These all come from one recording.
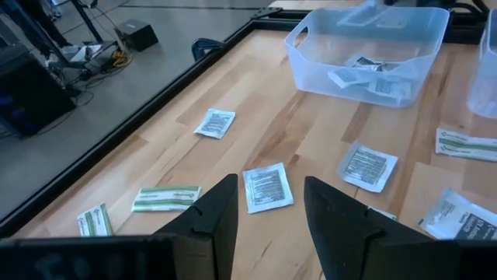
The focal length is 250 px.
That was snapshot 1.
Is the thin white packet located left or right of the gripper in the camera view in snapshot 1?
right
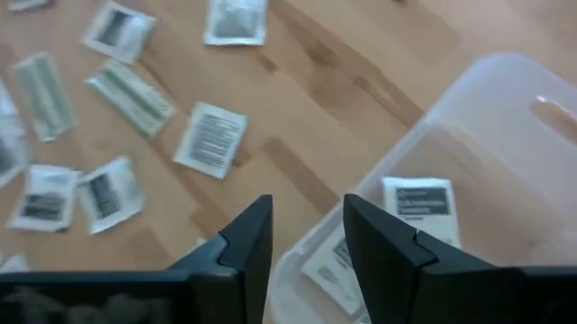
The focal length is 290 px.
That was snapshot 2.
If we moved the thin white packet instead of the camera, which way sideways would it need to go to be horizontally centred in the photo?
right
